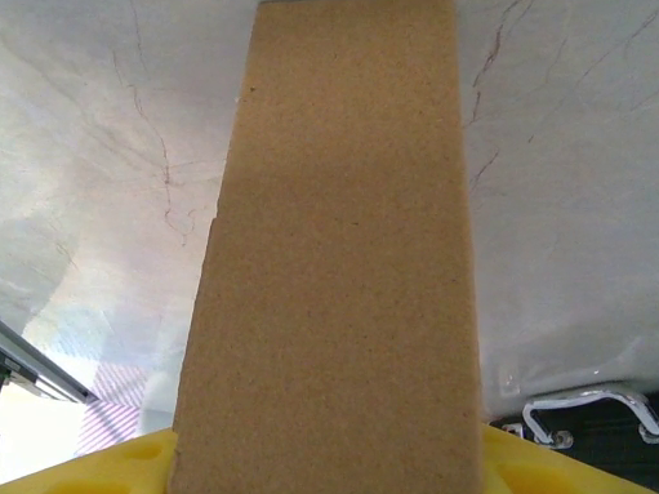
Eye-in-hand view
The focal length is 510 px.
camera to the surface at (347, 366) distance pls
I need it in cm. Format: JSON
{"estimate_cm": 7.6}
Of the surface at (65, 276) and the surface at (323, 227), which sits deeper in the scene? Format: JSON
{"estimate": "surface at (65, 276)"}
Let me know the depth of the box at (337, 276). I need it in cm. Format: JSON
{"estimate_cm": 8.2}
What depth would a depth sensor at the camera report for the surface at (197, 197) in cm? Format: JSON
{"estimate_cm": 18.3}
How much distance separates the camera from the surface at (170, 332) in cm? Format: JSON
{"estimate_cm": 35.1}
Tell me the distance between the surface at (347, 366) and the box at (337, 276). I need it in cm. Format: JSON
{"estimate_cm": 1.4}
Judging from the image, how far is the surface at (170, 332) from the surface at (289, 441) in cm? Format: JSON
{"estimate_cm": 30.1}
